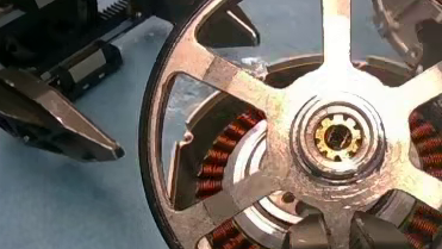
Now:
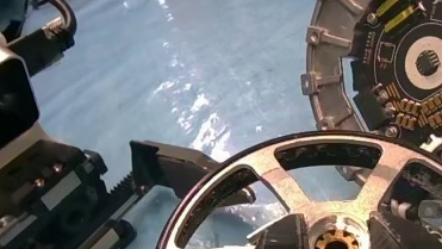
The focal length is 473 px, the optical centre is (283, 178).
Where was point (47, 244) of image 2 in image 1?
[28, 50]
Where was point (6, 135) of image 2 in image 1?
out of view
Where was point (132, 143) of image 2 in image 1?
out of view
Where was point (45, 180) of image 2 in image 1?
out of view
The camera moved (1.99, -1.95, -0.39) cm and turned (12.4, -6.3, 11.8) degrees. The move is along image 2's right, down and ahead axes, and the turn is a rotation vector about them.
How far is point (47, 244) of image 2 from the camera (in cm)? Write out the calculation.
Same point in image 1: (28, 50)
Lens distortion: small
Corrected for the turn = (28, 50) rotated by (-12.4, 6.3, -11.8) degrees = (87, 204)
Parallax in x = 87 − 47 = 40 px
Pixels from centre = 87 − 283 = -196 px
Depth = (focal length × move right − pixels from centre × move ahead) ÷ parallax = (473 × 1.99 − (-196) × (-0.39)) ÷ 40 = (941.27 − 76.44) ÷ 40 = 864.83 ÷ 40 = 21.6 cm
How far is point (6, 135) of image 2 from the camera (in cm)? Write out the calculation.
Same point in image 1: out of view, so can't triangulate
Depth ≈ 19.7 cm
